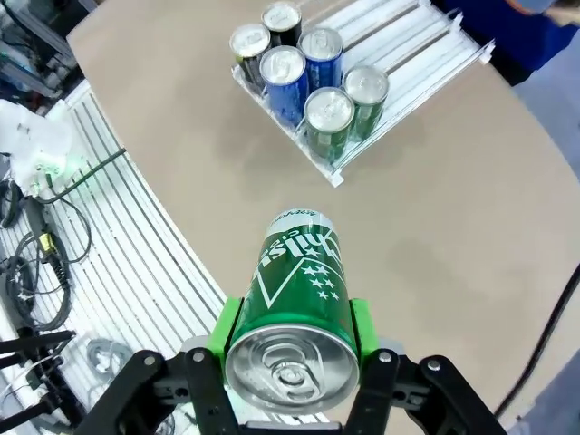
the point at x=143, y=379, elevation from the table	372 millimetres
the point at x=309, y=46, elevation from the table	140 millimetres
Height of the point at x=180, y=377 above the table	362 millimetres
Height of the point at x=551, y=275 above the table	0 millimetres
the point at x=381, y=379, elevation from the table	363 millimetres
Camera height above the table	459 millimetres
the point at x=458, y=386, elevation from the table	366 millimetres
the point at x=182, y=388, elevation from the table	359 millimetres
